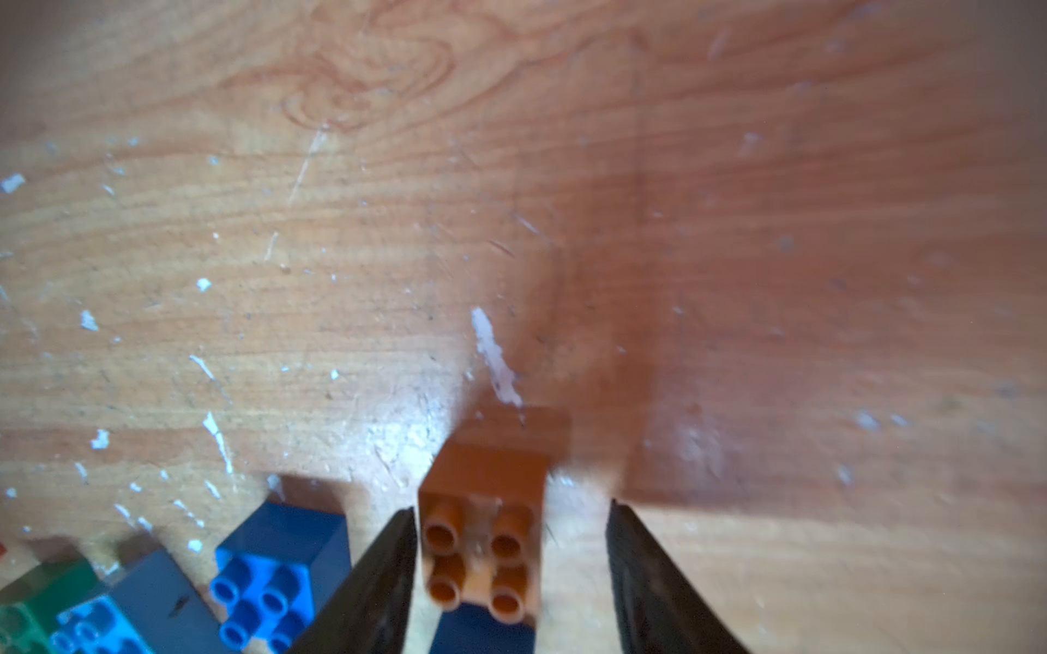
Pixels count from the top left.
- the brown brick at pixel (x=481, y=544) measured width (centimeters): 2.9
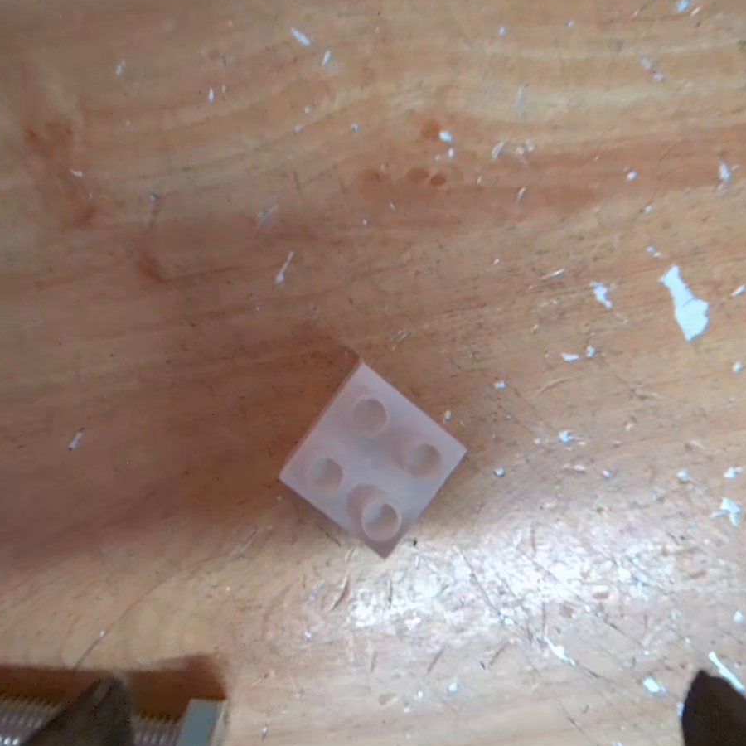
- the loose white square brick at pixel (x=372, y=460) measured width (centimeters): 3.2
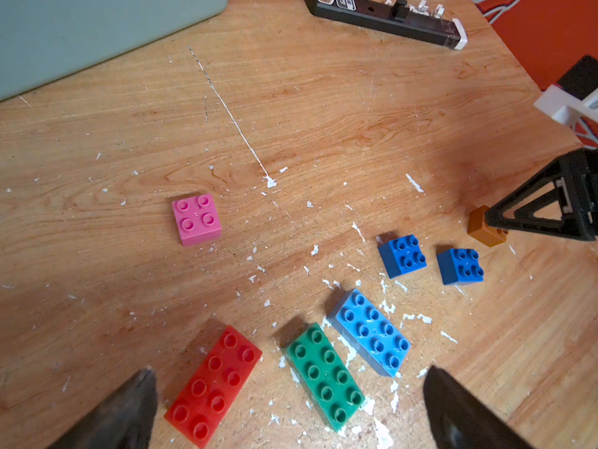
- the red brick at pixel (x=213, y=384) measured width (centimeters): 3.2
